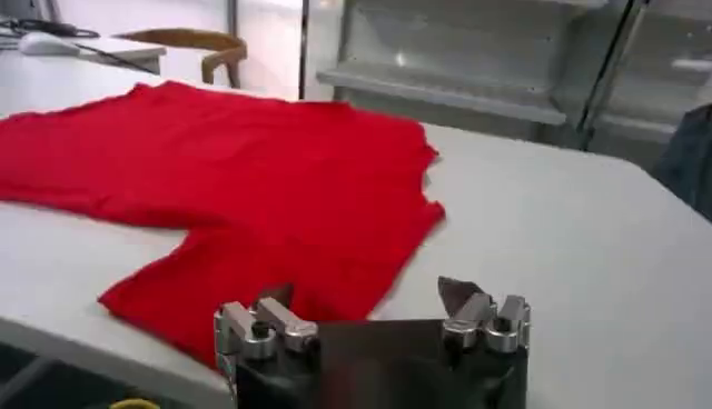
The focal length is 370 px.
Query: How far does the point at column 565, row 77 lie from the point of view of this shot, in m? No need to be exact. Answer in JSON.
Result: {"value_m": 1.43}
Query: How far is the point at column 632, row 115 from me, looking through this camera, in m? No need to be exact. Answer in JSON.
Result: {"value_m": 1.14}
Query: Is the point at column 534, row 145 further back in the scene than the point at column 377, row 32? Answer in JSON.
Result: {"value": false}
